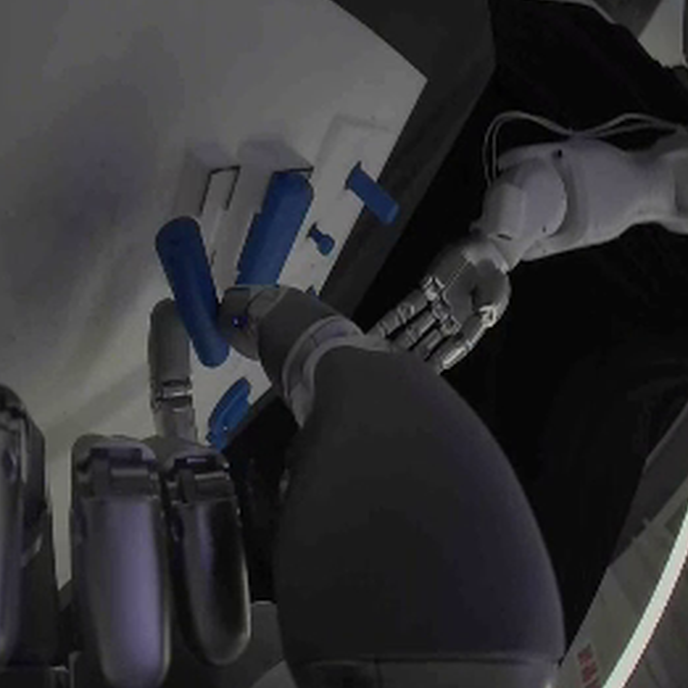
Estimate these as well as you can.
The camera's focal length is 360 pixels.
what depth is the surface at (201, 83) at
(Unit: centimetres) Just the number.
10.9
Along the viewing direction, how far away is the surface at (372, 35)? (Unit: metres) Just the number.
0.190
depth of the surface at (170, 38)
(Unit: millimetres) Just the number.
87
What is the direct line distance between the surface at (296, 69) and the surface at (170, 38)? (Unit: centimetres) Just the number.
7.6
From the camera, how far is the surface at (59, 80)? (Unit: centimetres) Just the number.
6.3
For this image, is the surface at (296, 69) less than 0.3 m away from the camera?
Yep
